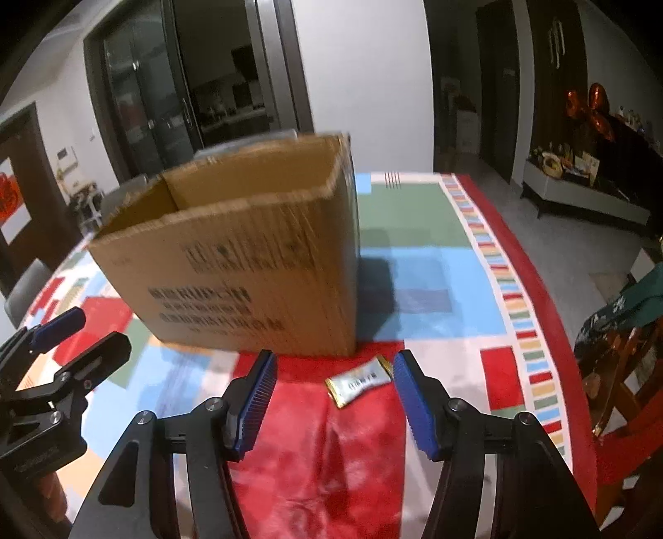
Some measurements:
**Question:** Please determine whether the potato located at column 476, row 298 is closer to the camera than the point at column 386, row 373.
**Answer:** The camera can't see the potato from here.

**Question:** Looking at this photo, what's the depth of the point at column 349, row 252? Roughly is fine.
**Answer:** 167 mm

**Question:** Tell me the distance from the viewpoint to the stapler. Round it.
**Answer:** This image doesn't seem to have a stapler in it.

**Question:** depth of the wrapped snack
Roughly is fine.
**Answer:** 193 mm

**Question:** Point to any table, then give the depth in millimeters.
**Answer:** column 419, row 249, 311 mm

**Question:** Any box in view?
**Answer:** Yes

